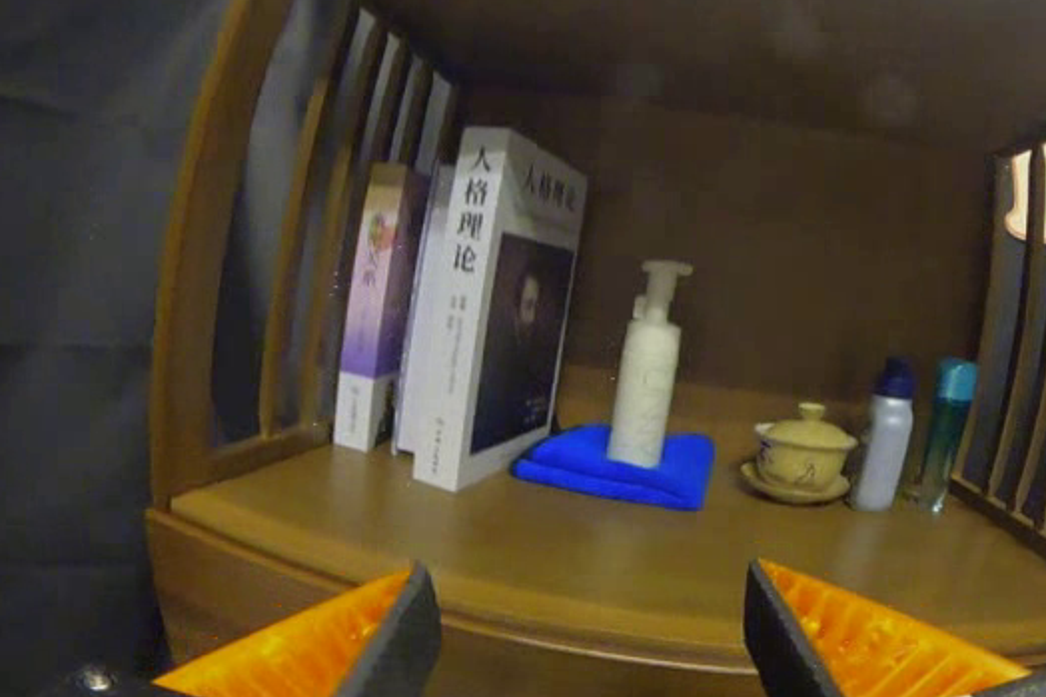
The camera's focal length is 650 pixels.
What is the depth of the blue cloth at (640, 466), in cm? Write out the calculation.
Actual span ≈ 13.7 cm
Edges: (527, 452), (710, 475)
Span in the image = sqrt((710 - 527)^2 + (475 - 452)^2) = 184 px
Depth = focal length * actual span / span in the image = 650 * 13.7 / 184 = 48.4 cm
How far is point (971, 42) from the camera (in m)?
0.319
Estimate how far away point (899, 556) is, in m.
0.357
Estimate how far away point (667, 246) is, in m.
0.595
